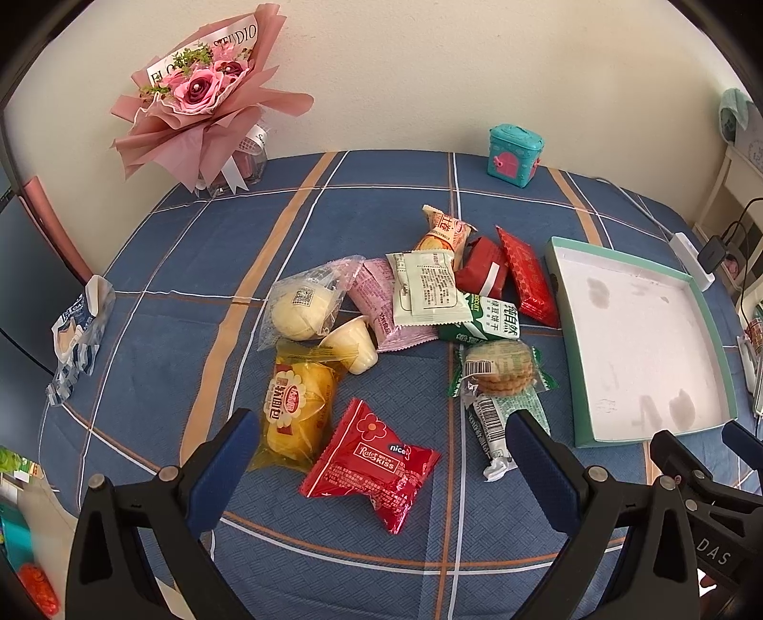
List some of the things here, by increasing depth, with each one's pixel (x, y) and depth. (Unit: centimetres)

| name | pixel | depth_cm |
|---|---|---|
| red snack package | [363, 455] | 16.8 |
| yellow bread package | [295, 424] | 18.8 |
| green snack package | [488, 416] | 19.6 |
| packaged round cookie | [503, 367] | 19.7 |
| white bun package | [304, 305] | 21.3 |
| small jelly cup | [355, 332] | 23.3 |
| pale green snack packet | [426, 293] | 23.3 |
| green snack package | [493, 319] | 23.8 |
| red snack package | [537, 302] | 24.6 |
| pink snack package | [372, 291] | 25.1 |
| red snack package | [484, 273] | 26.5 |
| yellow bread package | [446, 232] | 28.2 |
| teal toy bucket | [515, 151] | 35.3 |

